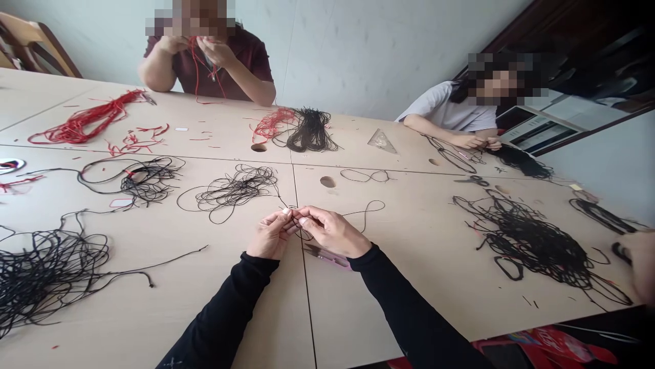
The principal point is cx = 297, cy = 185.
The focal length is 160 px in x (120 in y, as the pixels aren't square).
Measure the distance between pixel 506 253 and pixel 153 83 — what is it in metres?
1.288

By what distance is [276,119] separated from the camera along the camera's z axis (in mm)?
662

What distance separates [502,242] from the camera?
43.2 centimetres

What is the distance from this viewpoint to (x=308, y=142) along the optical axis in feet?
1.912

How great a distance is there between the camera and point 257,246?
0.254 metres

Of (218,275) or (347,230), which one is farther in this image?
(218,275)

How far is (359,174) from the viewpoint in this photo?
516 millimetres

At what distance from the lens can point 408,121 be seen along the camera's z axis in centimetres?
86.8

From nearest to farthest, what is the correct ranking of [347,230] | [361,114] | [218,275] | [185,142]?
[347,230]
[218,275]
[185,142]
[361,114]

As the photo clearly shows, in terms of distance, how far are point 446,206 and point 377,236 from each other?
0.993 feet

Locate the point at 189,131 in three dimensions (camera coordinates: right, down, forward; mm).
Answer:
(-345, -229, 517)

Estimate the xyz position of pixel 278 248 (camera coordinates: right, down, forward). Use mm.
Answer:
(-32, 146, 282)

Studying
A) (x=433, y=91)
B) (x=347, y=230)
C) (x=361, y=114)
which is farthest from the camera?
(x=361, y=114)

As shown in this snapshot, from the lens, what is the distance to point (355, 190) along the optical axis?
46.3 centimetres

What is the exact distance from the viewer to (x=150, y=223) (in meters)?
0.305

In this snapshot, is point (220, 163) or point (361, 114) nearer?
point (220, 163)

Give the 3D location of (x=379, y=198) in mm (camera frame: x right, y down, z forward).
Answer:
(234, 49, 460)

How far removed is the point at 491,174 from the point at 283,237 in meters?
0.958

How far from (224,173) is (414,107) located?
110.4cm

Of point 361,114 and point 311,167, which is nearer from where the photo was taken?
point 311,167

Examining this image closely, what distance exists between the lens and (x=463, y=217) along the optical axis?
473mm

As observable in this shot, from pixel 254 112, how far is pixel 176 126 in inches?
11.62

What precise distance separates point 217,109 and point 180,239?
2.060 ft
